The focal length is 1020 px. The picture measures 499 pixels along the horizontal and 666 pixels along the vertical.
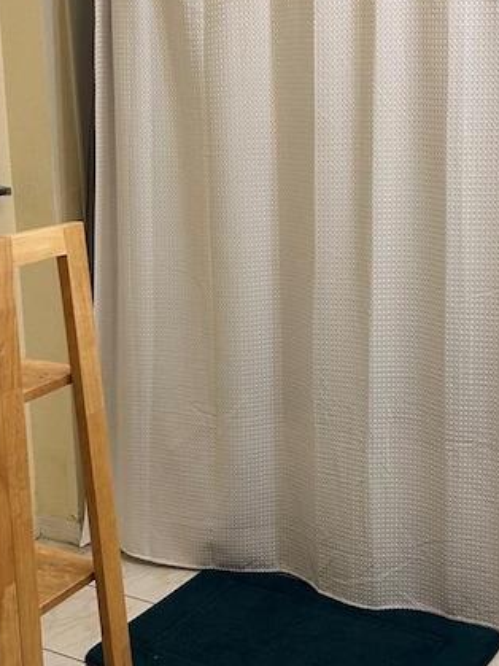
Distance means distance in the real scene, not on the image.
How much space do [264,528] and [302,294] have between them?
0.64 metres

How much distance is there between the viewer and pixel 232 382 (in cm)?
265

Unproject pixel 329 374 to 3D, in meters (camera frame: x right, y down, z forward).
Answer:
(0.20, 0.10, 2.51)

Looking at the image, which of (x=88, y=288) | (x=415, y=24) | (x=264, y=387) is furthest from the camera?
(x=264, y=387)

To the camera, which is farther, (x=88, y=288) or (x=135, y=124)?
(x=135, y=124)

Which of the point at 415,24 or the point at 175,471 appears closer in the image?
the point at 415,24

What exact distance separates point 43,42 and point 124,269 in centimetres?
65

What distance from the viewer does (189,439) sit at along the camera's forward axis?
276 cm

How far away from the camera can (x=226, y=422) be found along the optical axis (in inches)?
105

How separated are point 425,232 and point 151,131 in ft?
2.54

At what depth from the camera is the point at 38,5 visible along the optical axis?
106 inches

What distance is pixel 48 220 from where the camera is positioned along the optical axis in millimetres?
2828

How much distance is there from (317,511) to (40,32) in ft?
4.76

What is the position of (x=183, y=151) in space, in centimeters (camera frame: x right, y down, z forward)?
(-17, -47, 263)

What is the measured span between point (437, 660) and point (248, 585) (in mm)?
580

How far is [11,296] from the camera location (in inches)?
50.7

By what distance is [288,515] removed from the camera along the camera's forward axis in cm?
271

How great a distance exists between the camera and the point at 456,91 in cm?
219

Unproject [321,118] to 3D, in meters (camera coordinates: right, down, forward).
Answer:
(0.17, -0.51, 2.38)

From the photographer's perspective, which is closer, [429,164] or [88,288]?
[88,288]

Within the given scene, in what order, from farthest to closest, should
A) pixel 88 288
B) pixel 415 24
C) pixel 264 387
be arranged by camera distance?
1. pixel 264 387
2. pixel 415 24
3. pixel 88 288

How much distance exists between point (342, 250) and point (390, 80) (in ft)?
1.37

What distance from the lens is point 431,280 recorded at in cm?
236
